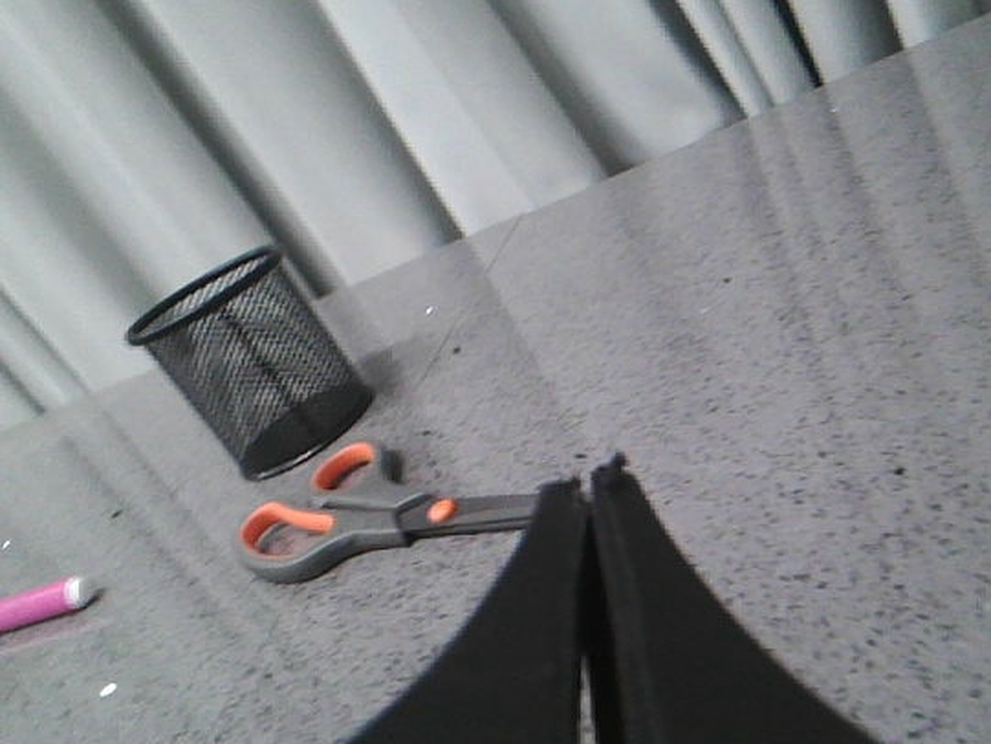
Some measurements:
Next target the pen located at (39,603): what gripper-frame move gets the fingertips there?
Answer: Left by 27.0 cm, down by 22.6 cm, forward by 27.0 cm
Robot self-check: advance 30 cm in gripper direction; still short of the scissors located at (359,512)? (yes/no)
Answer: No
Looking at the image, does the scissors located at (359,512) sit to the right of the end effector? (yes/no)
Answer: No
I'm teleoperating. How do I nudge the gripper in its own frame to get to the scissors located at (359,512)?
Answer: Left by 9.2 cm, down by 13.8 cm, forward by 21.4 cm
